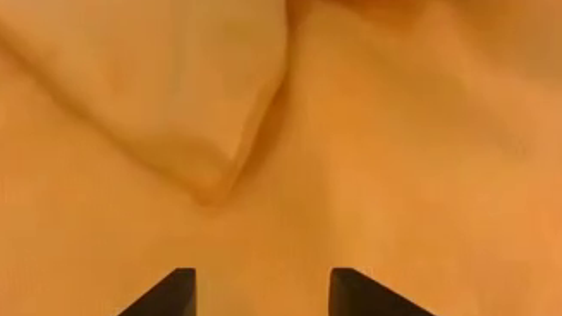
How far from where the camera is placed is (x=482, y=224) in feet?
0.778

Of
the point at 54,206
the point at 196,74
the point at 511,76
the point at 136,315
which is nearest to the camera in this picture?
the point at 136,315

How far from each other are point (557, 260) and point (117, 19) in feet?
0.692

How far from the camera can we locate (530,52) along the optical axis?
0.256m

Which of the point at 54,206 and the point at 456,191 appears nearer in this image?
the point at 54,206

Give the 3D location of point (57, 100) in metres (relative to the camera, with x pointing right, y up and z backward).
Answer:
(-0.094, 0.024, -0.226)

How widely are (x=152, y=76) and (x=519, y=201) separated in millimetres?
163

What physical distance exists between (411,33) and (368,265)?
10.2 cm

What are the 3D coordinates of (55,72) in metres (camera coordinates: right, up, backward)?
(-0.094, 0.035, -0.224)

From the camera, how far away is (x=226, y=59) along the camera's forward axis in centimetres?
23.1

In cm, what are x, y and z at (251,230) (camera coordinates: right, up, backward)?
(-1.2, -2.9, -21.7)

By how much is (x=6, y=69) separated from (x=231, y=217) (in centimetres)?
11.5

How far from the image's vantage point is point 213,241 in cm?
21.3

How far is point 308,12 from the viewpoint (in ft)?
0.815

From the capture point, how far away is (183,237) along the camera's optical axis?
0.211 m

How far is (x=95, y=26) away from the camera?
240 millimetres

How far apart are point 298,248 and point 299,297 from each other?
0.064ft

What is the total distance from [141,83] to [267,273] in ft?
0.309

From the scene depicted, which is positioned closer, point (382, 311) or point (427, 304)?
point (382, 311)

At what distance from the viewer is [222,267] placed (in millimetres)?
209

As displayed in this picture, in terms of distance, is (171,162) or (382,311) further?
(171,162)

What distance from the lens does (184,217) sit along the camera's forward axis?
0.215m

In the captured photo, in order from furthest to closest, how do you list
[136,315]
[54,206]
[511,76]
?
[511,76], [54,206], [136,315]
